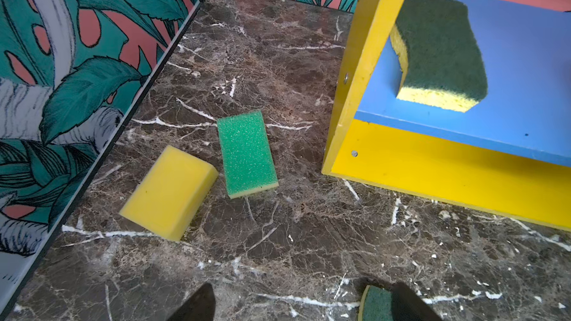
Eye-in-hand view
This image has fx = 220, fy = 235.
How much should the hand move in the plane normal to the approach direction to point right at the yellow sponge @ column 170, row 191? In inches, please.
left by 6.4 inches, then down by 2.2 inches
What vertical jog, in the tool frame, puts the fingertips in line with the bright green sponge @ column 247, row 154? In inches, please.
down by 1.2 inches
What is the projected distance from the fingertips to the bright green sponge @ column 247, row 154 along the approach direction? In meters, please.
0.224 meters
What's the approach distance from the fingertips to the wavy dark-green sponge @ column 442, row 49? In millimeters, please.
152 millimeters
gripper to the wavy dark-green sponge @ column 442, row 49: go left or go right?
right
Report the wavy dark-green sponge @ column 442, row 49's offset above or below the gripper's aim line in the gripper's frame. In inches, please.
up by 3.6 inches
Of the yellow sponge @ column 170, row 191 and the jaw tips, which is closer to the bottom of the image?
the jaw tips
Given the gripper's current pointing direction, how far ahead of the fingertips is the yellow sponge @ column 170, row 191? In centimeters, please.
17.3 centimeters
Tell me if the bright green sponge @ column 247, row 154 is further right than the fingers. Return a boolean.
false
